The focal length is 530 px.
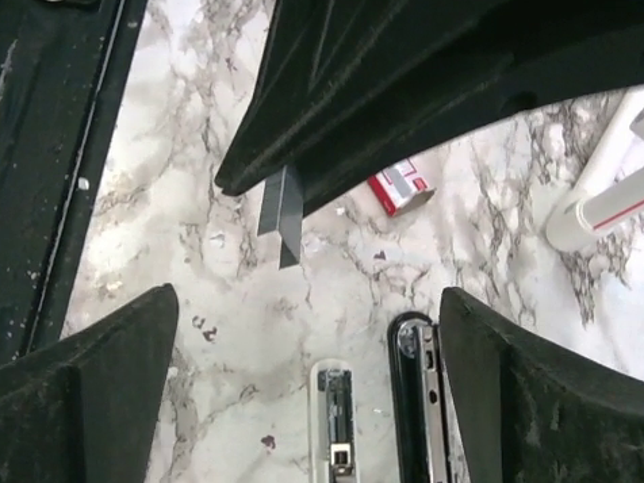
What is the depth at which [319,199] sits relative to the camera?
0.15 meters

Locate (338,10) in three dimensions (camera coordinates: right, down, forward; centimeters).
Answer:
(0.5, -6.2, 14.0)

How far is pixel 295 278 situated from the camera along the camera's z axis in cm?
38.2

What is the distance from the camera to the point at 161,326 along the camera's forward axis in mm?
136

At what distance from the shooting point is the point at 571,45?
0.12 metres

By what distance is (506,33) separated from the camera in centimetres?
13.3

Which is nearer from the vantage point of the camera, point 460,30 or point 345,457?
point 460,30

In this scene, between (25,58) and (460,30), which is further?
(25,58)

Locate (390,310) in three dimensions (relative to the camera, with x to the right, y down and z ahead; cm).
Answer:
(5.0, 5.0, 38.6)

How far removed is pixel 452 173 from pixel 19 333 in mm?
336

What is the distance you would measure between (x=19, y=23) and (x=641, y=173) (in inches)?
18.14

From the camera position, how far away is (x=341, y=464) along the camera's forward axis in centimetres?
31.8

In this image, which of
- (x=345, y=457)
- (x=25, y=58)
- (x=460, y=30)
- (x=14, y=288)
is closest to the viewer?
(x=460, y=30)

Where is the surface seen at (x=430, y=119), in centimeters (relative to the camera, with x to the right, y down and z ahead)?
(2.9, -3.2, 13.9)

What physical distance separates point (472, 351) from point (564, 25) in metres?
0.08

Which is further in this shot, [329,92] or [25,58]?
[25,58]

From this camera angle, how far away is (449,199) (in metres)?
0.43

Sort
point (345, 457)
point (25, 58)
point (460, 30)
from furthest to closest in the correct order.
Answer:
1. point (25, 58)
2. point (345, 457)
3. point (460, 30)

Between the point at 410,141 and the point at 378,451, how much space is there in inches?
10.46

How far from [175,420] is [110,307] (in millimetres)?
85

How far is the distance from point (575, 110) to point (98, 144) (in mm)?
416

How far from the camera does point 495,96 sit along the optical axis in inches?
5.30

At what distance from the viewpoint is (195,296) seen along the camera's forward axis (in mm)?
364
